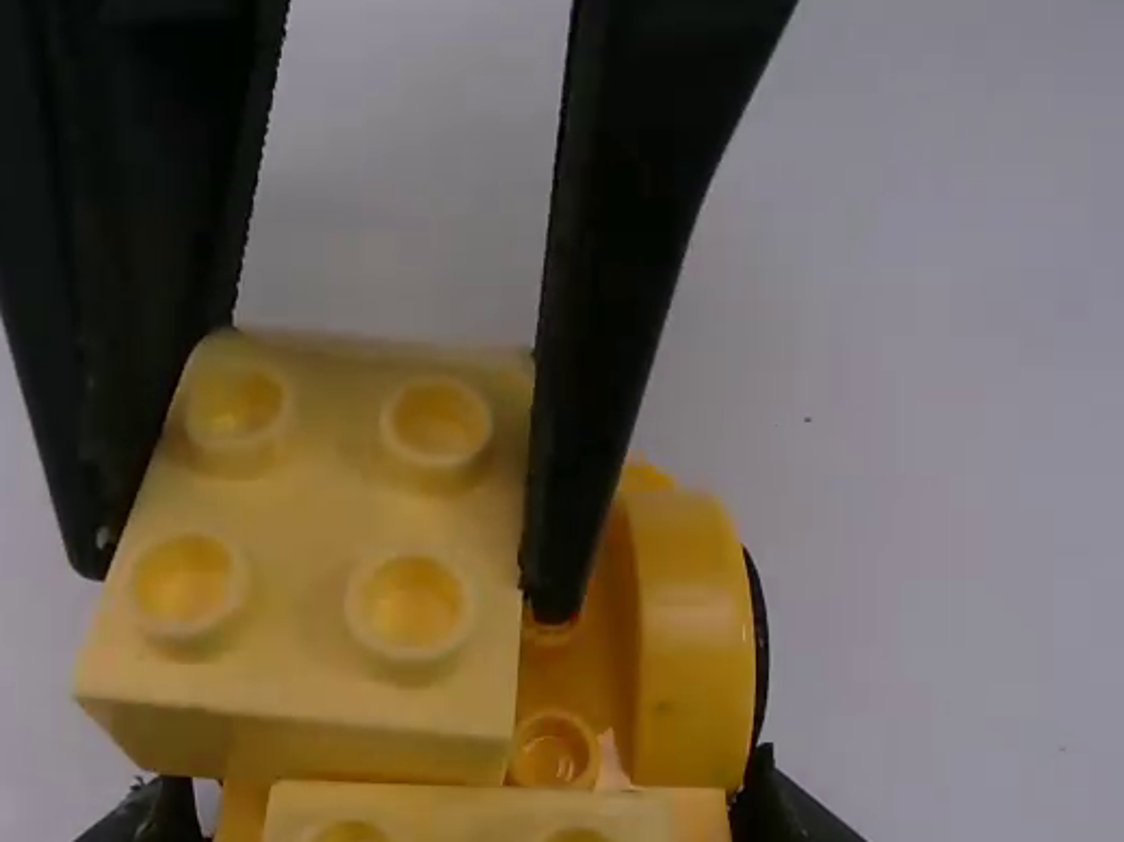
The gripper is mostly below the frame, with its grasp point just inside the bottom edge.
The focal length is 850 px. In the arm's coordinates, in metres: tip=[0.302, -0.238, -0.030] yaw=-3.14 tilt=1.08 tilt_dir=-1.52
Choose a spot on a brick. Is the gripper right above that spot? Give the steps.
Brick: at (325, 555)
Where the gripper would land: (453, 823)
Gap right in the image ≈ -0.006 m
Gap up in the image ≈ 0.010 m
Image right, in the arm's axes = (cos(yaw), sin(yaw)) = (cos(-3.14), sin(-3.14)) = (-1.000, -0.002)
Image up, in the arm's axes = (-sin(yaw), cos(yaw)) = (0.002, -1.000)
Move = gap right · image right + gap up · image up = -0.006 · (-1.000, -0.002) + 0.010 · (0.002, -1.000) = (0.006, -0.010) m
Goal = tip + move = (0.302, -0.238) + (0.006, -0.010) = (0.308, -0.248) m
Distance to move = √(0.006² + (-0.010)²) = 0.012 m
Lined up (within 0.02 m)? 0.012 < 0.02, so yes
